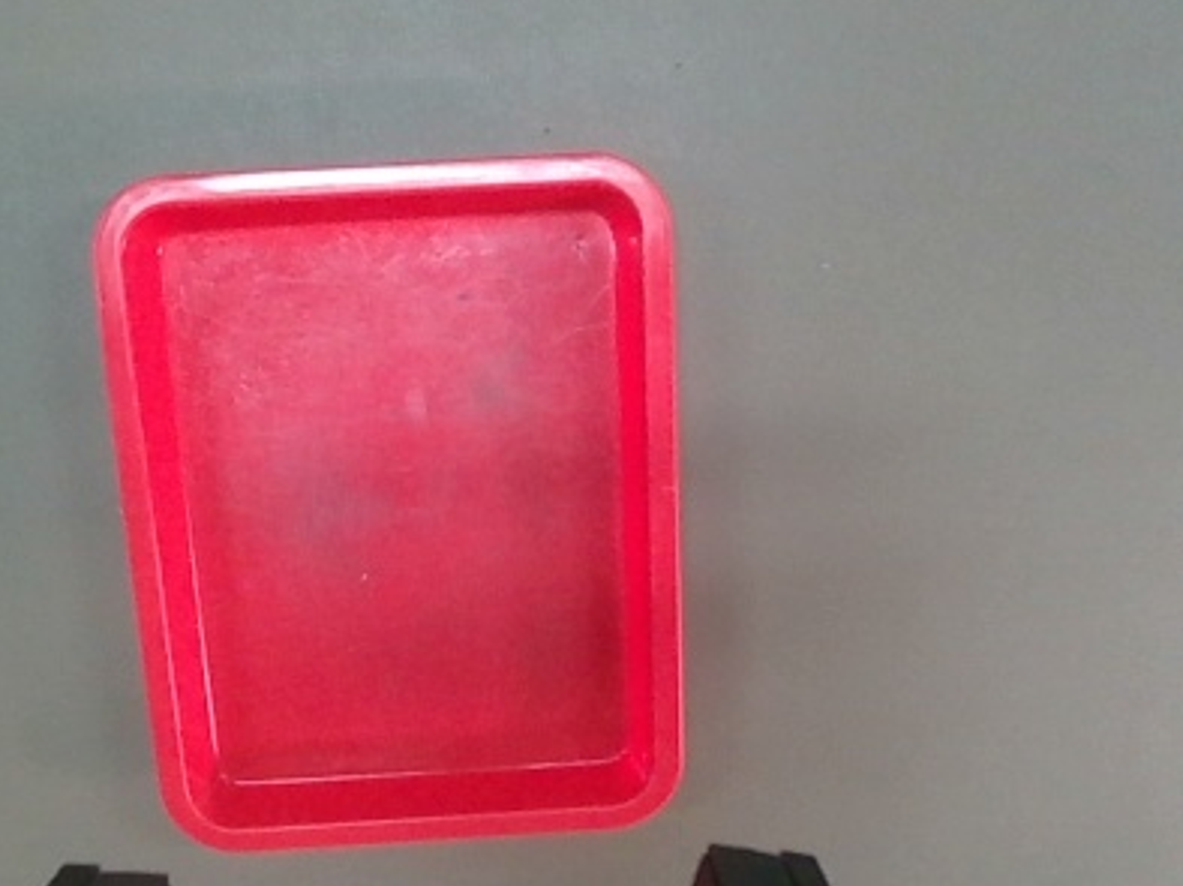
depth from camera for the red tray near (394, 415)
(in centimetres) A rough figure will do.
57 centimetres.
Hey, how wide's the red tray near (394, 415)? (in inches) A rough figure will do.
10 inches.
